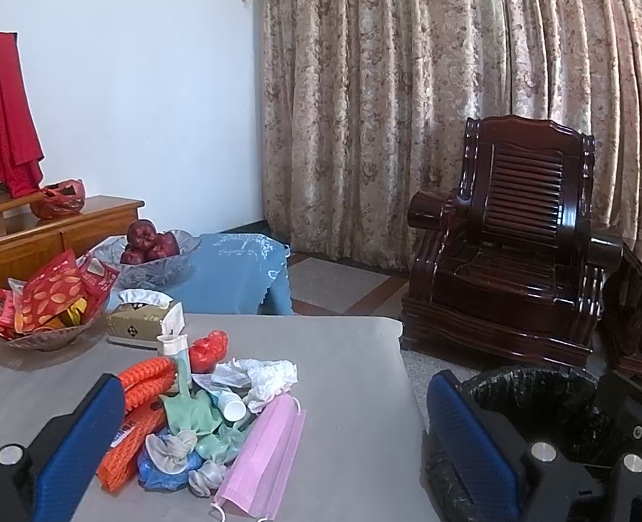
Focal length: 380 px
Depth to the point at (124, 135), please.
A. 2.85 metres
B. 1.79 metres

B.

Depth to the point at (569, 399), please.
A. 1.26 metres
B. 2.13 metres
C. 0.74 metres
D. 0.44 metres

D.

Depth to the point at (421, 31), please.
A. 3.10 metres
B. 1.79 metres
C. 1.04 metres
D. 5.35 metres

B.

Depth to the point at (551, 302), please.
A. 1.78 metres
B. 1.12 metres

B.

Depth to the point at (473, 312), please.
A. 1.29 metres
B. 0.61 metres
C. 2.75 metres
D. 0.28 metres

A.

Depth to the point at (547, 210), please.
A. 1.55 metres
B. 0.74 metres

A.

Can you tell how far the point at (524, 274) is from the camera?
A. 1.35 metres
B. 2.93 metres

A.

